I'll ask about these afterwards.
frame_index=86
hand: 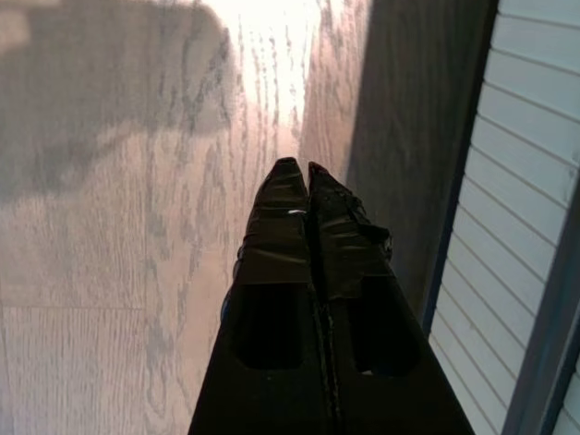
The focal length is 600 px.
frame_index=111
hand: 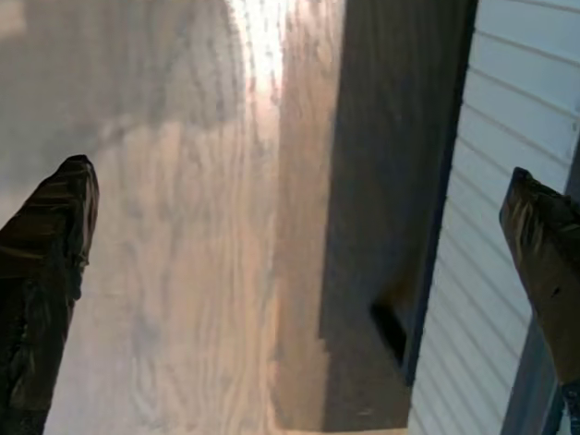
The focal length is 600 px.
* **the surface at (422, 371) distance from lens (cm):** 45
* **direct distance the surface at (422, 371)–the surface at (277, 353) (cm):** 17
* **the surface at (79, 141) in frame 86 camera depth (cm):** 49
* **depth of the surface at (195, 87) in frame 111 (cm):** 47
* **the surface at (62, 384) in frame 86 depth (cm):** 57
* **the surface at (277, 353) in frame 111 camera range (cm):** 58
